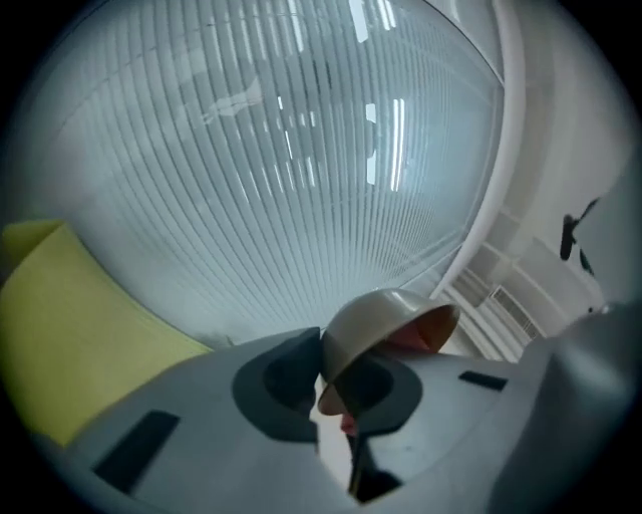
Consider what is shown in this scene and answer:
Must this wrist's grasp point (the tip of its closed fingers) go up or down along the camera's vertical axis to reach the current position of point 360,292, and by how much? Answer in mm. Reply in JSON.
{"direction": "down", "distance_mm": 96}

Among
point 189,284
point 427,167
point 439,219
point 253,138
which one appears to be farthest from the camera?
point 439,219

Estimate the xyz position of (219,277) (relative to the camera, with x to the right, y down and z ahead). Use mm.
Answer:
(-227, 48, 296)

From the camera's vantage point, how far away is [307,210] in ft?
0.967

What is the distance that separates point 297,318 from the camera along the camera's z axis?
0.513 meters

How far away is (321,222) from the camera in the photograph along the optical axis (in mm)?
325

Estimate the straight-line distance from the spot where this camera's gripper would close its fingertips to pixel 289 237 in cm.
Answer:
23.7

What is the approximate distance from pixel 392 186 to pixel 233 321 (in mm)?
578

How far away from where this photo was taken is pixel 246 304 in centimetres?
37.5

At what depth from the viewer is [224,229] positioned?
0.807 ft

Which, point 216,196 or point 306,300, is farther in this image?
point 306,300

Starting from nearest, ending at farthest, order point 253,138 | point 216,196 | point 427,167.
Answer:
point 253,138
point 216,196
point 427,167

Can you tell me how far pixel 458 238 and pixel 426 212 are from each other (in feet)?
2.189

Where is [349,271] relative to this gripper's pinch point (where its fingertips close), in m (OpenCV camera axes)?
(0.080, -0.003, 0.364)

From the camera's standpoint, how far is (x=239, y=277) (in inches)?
12.57

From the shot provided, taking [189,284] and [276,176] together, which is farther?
[189,284]

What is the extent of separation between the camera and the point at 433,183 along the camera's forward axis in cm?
39.8

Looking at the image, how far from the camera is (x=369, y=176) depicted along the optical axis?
300 mm

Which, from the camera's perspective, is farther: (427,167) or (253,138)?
(427,167)

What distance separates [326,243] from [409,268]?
53.4 cm

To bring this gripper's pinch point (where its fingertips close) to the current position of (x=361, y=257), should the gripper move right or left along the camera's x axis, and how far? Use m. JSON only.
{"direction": "right", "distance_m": 0.115}

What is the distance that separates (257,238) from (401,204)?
39.1 centimetres

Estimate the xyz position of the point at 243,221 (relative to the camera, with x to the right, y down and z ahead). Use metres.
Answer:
(-0.143, -0.063, 0.254)

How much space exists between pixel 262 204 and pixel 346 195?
0.173m

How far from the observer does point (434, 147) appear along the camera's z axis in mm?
312

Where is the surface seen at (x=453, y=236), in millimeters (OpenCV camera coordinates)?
(810, -119, 752)

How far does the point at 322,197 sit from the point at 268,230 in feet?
0.413
